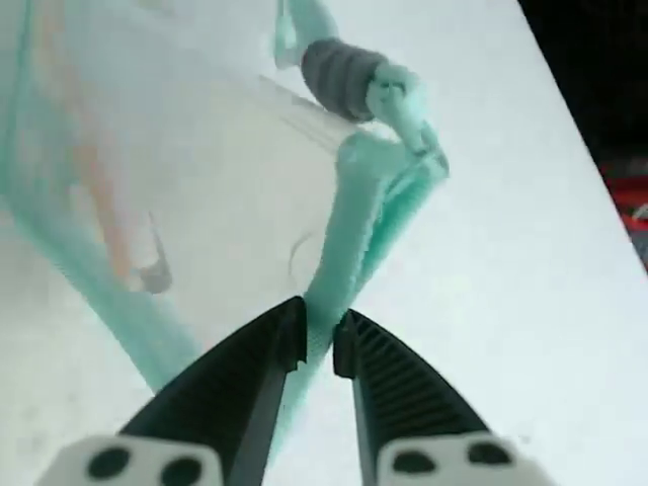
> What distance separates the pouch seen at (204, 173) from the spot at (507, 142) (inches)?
8.8 inches
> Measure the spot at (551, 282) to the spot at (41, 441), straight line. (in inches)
14.3 inches
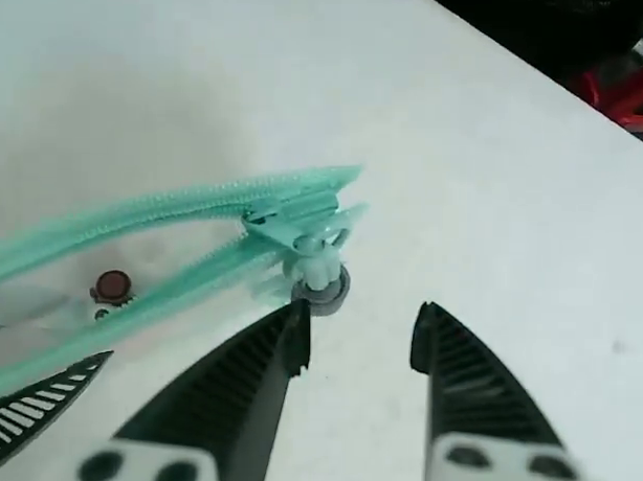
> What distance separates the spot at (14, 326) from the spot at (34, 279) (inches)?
1.2 inches
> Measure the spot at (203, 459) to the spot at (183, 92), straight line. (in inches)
12.0 inches
